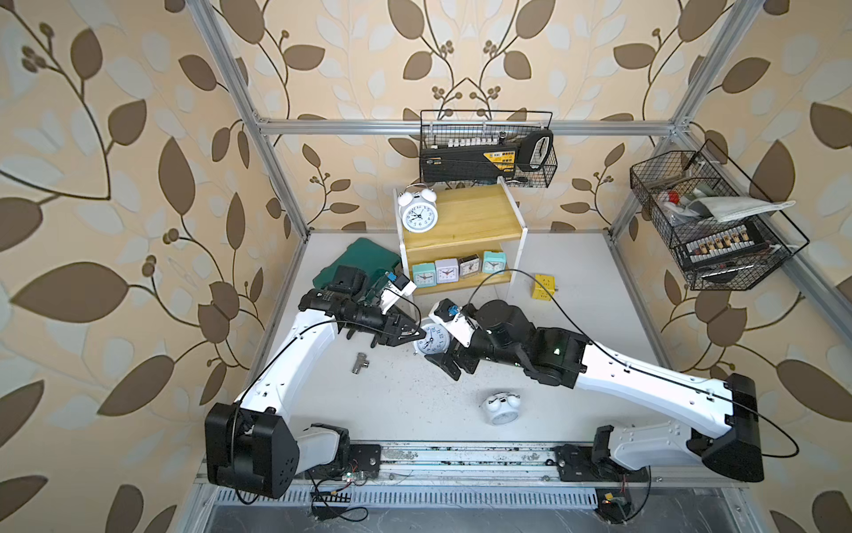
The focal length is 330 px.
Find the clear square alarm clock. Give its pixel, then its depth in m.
(468, 266), 0.875 m
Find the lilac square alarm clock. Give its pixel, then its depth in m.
(447, 270), 0.860 m
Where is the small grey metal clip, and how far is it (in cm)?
(361, 361), 89.9 cm
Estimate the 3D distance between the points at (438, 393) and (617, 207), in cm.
90.1
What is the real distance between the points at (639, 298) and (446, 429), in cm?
77.4
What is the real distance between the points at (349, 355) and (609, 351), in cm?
69.9
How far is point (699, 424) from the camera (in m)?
0.42
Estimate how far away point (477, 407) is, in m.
0.84
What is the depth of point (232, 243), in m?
0.86
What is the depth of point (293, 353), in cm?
48.1
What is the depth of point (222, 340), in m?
0.82
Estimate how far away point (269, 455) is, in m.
0.40
